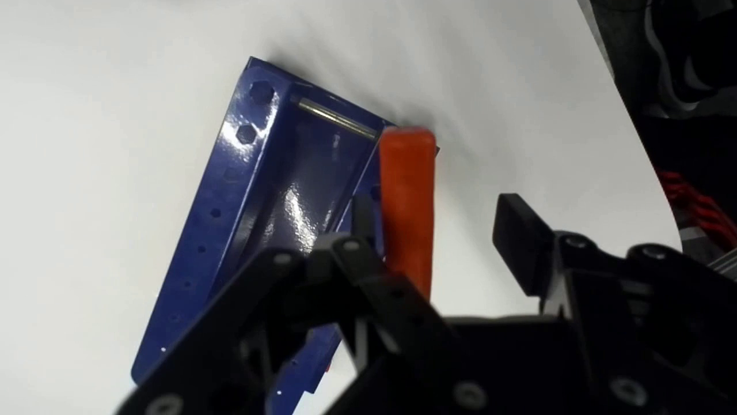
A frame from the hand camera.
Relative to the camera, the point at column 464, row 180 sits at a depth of 0.320 m.
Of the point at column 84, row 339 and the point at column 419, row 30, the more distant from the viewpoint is the point at column 84, row 339.
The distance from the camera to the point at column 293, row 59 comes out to 0.313 m.
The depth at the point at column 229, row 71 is 0.318 m.
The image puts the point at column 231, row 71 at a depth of 0.317 m.
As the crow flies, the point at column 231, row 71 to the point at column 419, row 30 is 0.143 m.
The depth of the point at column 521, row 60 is 0.306 m.
